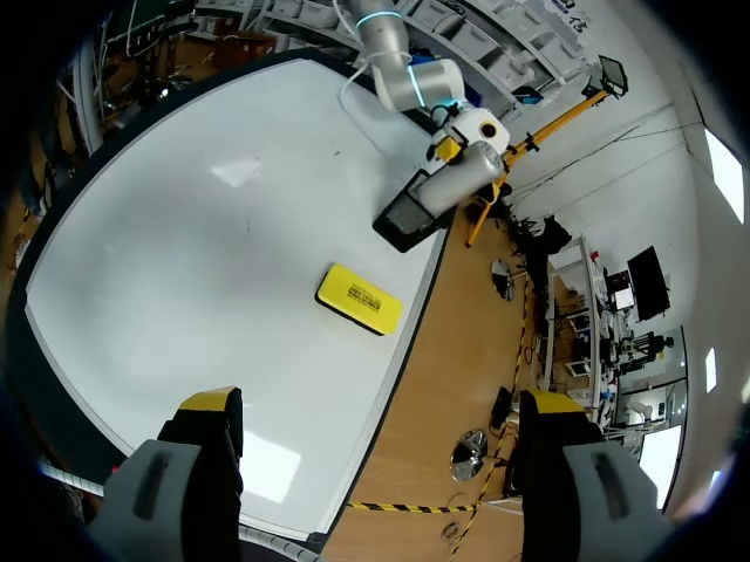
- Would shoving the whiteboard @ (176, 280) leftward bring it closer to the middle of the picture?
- No
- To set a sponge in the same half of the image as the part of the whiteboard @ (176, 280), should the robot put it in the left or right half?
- Left
